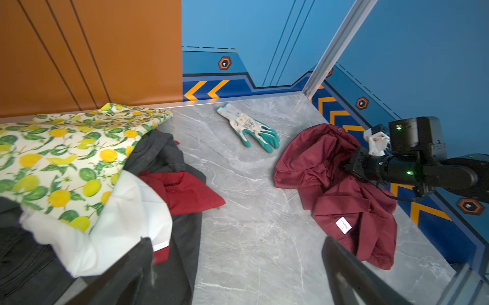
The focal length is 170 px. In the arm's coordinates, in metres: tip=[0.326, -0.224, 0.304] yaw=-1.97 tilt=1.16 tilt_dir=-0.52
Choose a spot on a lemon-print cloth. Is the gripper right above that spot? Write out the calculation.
Lemon-print cloth: at (65, 154)
Where the gripper would land: (196, 282)
Error right in the image: about -0.225 m
Error up in the image: about 0.142 m
Image right, in the arm's axes = (cos(yaw), sin(yaw)) = (cos(-1.97), sin(-1.97)) = (-0.389, -0.921)
Image up, in the arm's axes = (-sin(yaw), cos(yaw)) = (0.921, -0.389)
Move = error right * image right + error up * image up = -0.225 * (-0.389, -0.921) + 0.142 * (0.921, -0.389) = (0.218, 0.152) m
New position = tip + move = (0.326, -0.224) + (0.218, 0.152) = (0.544, -0.072) m
Length of the move = sqrt(0.218^2 + 0.152^2) = 0.266 m
Lined up (within 0.02 m)? 0.266 >= 0.02, so no
